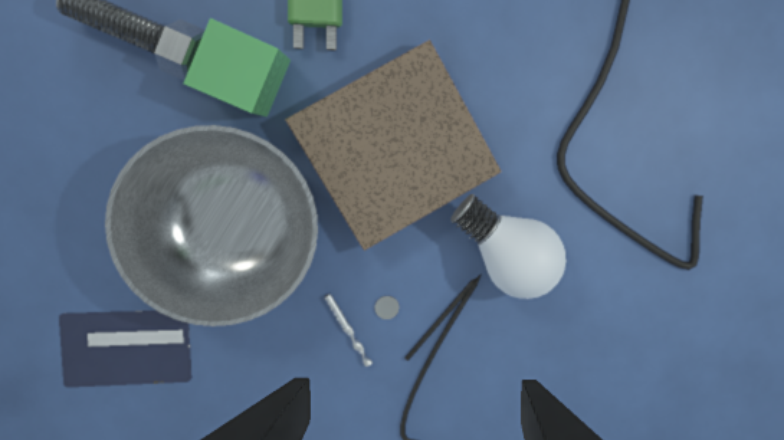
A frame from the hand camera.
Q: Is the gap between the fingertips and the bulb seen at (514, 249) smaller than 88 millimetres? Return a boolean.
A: false
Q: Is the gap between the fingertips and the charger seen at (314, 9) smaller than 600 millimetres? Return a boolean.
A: true
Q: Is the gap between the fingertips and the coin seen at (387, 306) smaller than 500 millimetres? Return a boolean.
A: true
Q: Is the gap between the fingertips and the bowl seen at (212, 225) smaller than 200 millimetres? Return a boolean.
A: false
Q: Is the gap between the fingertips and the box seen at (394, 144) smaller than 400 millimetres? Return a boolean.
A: true
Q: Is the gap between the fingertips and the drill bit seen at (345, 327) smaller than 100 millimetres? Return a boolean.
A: false
